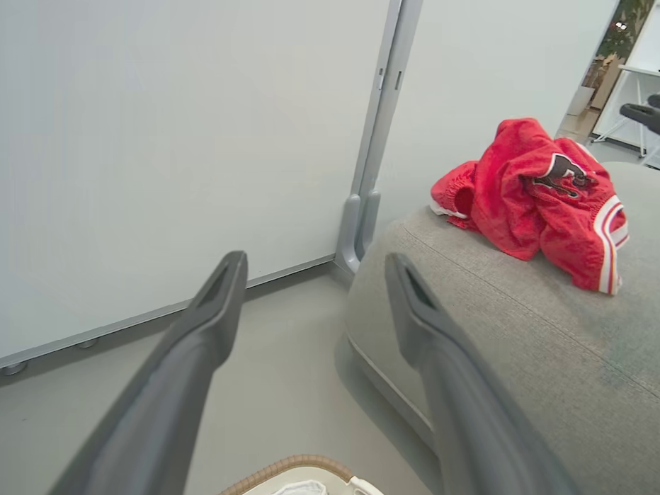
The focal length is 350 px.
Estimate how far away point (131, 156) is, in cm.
47.9
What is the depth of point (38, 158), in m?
0.41
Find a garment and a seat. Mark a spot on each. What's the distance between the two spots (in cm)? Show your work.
Garment: pixel (530, 195), depth ~ 40.7 cm
Seat: pixel (625, 369), depth ~ 31.2 cm
Difference in the image plane ~ 18.0 cm
Depth difference = 40.7 - 31.2 = 9.5 cm
Straight-line distance = sqrt(difference in the image plane**2 + depth difference**2) = sqrt(18.0**2 + 9.5**2) = 20.4 cm
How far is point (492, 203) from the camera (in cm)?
42.8
